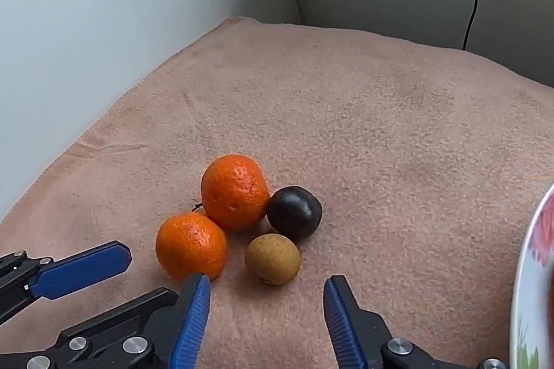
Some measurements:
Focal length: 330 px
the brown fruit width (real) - 2.6cm
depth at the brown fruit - 14.6cm
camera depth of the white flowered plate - 10.1cm
